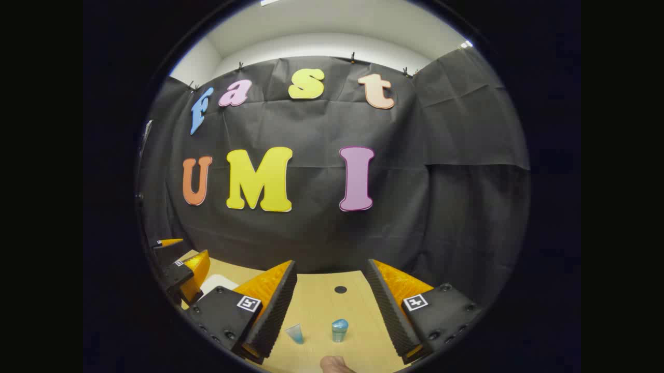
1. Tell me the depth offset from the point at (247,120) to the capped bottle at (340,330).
Something like -0.334 metres.
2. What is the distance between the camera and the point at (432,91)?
0.634 metres from the camera.
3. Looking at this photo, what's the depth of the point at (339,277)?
Its depth is about 0.779 metres.
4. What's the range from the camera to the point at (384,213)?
I'd say 0.813 metres.
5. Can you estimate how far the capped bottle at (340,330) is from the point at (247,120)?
About 0.998 metres apart.
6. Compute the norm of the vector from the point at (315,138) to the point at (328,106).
0.201 metres or so.
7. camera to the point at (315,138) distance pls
0.707 metres.
